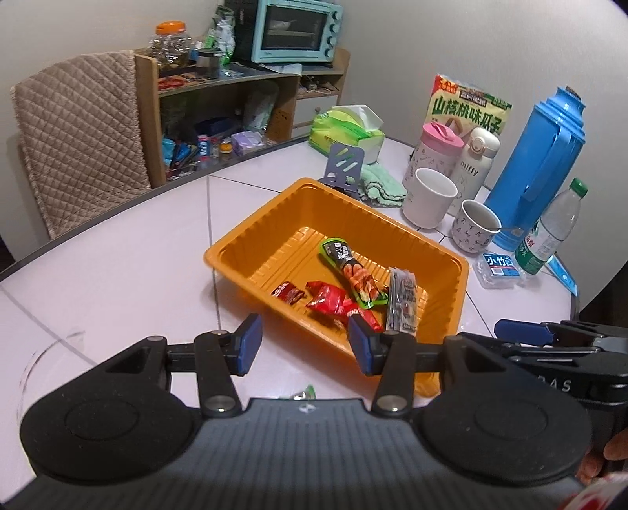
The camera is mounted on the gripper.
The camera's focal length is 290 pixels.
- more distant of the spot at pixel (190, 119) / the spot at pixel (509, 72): The spot at pixel (190, 119).
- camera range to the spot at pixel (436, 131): 51.3 cm.
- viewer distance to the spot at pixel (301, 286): 37.2 cm.
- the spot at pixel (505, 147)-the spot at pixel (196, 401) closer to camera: The spot at pixel (196, 401).
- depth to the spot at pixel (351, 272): 35.7 cm.
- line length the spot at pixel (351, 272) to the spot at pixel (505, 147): 98.2 cm.
